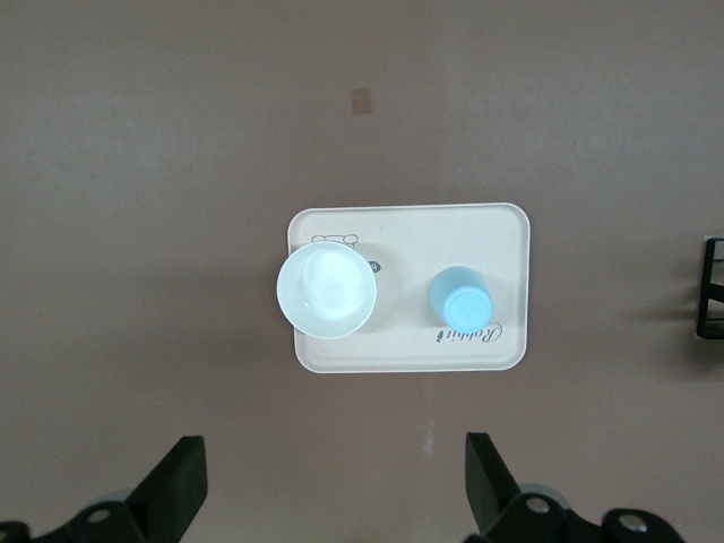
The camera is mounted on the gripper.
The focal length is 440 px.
1. On which side of the light blue cup, left or right as the camera sees it, should a brace go so it doesn't tip when the gripper pushes it sideways?
A) left B) right
B) right
2. Scanning the image from right to left, would you reach the light blue cup after or before the gripper?
A) after B) before
B) before
